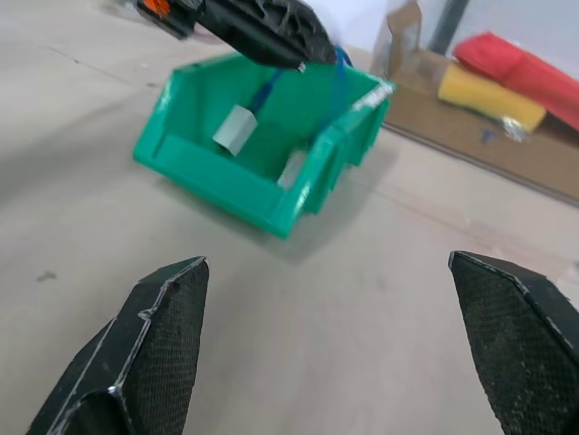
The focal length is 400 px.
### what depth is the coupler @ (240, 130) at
Around 295 mm.

